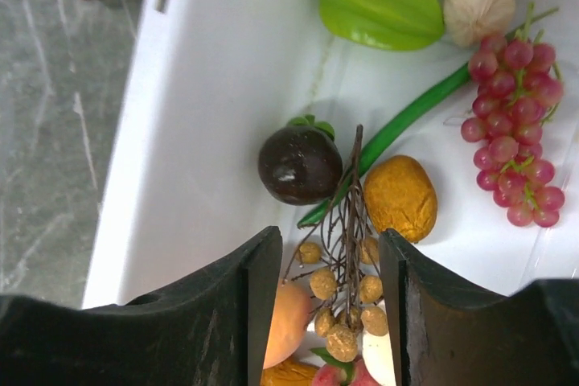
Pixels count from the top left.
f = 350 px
1. teleop here, will the dark round fruit fit between the pads at 11 centimeters open?
yes
2. please estimate depth for the dark round fruit
Tell me briefly.
Depth: 24.6 centimeters.
3. Guess how far the green pod is from the lens. Tell me briefly.
Roughly 24.3 centimeters from the viewpoint.
